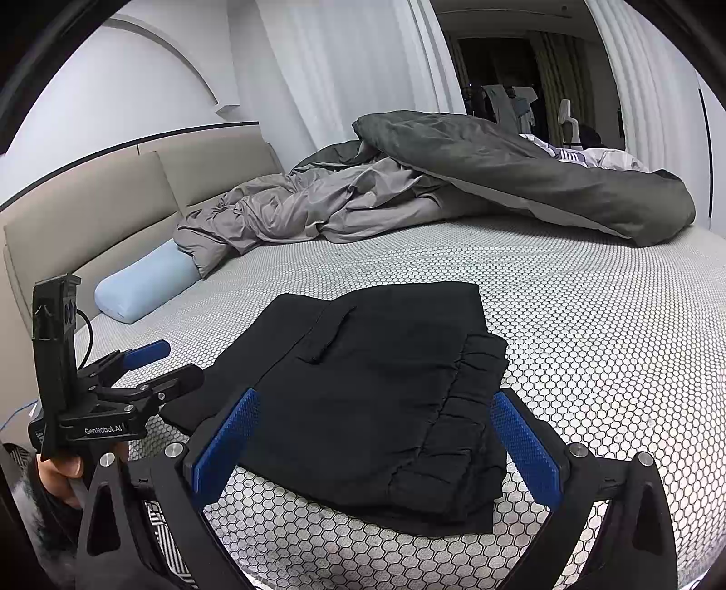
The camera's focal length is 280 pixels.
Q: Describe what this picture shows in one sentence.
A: A wide-angle view of a bed in a bedroom shows a black garment lying on a patterned sheet between blue-padded gripper jaws, with a second hand-held gripper at the left and a rumpled grey duvet behind.
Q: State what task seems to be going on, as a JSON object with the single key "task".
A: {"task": "folding a black garment on a bed using hand-held grippers"}
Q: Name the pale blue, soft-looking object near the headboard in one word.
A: Pillow
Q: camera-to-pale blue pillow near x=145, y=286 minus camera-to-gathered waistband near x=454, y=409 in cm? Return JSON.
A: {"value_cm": 52.2}
